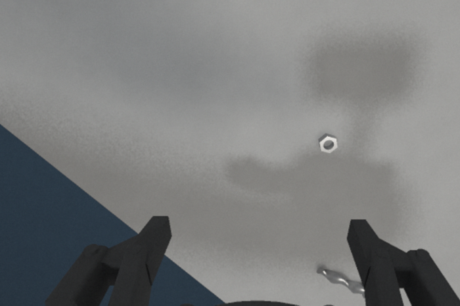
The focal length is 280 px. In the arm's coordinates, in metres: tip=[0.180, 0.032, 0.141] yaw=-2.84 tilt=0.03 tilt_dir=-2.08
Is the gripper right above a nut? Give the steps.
Nut: at (330, 147)
Going straight down, the gripper lands at: (259, 132)
Gap right in the picture ≈ 0.056 m
Gap up in the picture ≈ -0.010 m
Picture right, in the arm's axes = (cos(yaw), sin(yaw)) = (cos(-2.84), sin(-2.84)) = (-0.955, -0.297)
Picture up, in the arm's axes = (-sin(yaw), cos(yaw)) = (0.297, -0.955)
Move = gap right * picture right + gap up * picture up = 0.056 * (-0.955, -0.297) + (-0.010) * (0.297, -0.955) = (-0.056, -0.007) m
New position = tip + move = (0.180, 0.032) + (-0.056, -0.007) = (0.124, 0.025) m
Length of the move = sqrt((-0.056)^2 + (-0.007)^2) = 0.056 m
Lined up (within 0.02 m)? 0.056 >= 0.02, so no
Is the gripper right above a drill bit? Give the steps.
Drill bit: at (341, 280)
Going straight down, the gripper lands at: (259, 132)
Gap right in the picture ≈ 0.085 m
Gap up in the picture ≈ -0.157 m
Picture right, in the arm's axes = (cos(yaw), sin(yaw)) = (cos(-2.84), sin(-2.84)) = (-0.955, -0.297)
Picture up, in the arm's axes = (-sin(yaw), cos(yaw)) = (0.297, -0.955)
Move = gap right * picture right + gap up * picture up = 0.085 * (-0.955, -0.297) + (-0.157) * (0.297, -0.955) = (-0.128, 0.125) m
New position = tip + move = (0.180, 0.032) + (-0.128, 0.125) = (0.052, 0.157) m
Length of the move = sqrt((-0.128)^2 + 0.125^2) = 0.179 m
Lined up (within 0.02 m)? 0.179 >= 0.02, so no
